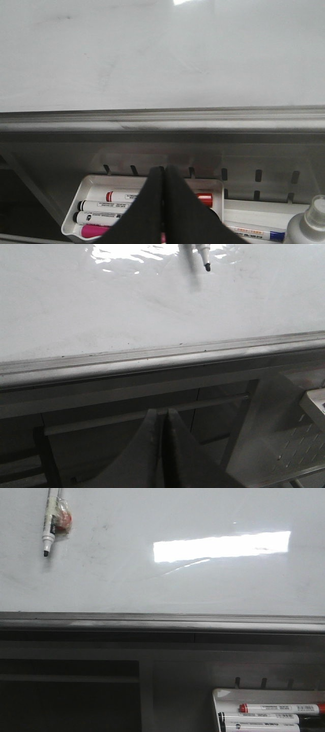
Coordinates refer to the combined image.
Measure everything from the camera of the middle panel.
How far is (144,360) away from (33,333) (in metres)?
0.093

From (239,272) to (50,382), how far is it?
0.211 metres

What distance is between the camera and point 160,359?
229 millimetres

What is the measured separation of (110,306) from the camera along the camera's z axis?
0.224m

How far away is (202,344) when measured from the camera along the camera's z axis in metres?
0.245

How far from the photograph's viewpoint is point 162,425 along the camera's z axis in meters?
0.121

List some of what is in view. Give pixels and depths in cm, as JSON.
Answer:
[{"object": "ledge", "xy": [153, 363], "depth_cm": 22.6}, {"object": "whiteboard", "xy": [127, 300], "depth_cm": 22.9}]

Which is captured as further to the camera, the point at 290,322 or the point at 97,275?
the point at 290,322

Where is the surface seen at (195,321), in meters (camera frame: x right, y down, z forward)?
(0.032, -0.034, 0.245)

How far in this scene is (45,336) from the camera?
20.6 cm

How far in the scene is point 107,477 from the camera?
64 millimetres

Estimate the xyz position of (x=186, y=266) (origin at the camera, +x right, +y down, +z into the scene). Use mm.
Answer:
(24, -88, 249)

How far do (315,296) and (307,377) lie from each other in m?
0.141

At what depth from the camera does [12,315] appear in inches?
7.90

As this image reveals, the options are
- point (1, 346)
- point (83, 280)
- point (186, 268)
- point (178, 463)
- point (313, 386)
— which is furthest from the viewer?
point (313, 386)

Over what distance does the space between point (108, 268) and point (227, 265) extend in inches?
4.85

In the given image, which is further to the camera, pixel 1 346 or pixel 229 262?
pixel 229 262

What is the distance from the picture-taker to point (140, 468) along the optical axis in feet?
0.225
